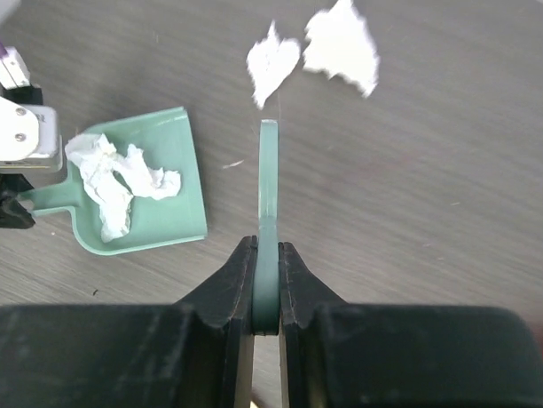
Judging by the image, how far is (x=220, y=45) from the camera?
40.6 centimetres

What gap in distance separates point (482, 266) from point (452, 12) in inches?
11.63

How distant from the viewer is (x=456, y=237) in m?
0.385

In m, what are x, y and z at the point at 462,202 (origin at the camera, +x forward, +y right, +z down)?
(0.388, 0.215, -0.002)

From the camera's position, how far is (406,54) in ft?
1.313

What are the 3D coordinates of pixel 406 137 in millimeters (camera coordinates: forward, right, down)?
(394, 154, -76)

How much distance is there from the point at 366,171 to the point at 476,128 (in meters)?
0.135

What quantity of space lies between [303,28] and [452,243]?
0.299 metres

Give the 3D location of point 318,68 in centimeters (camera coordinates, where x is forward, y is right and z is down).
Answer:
(39.7, 5.4, -15.4)

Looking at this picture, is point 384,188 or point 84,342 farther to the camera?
point 384,188

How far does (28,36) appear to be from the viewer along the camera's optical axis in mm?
411

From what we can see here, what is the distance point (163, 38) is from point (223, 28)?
0.233ft

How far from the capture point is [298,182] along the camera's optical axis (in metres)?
0.393

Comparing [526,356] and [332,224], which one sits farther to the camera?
[332,224]

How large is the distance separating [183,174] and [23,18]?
275 mm

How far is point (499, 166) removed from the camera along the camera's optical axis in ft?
1.277

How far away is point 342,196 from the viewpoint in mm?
391

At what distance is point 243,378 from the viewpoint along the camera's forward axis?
0.263ft

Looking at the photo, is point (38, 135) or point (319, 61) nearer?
point (38, 135)

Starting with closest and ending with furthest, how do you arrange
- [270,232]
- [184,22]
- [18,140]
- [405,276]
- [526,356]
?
[526,356]
[270,232]
[18,140]
[405,276]
[184,22]

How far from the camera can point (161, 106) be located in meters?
0.402

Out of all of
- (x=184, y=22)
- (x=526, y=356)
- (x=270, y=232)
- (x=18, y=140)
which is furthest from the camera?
(x=184, y=22)
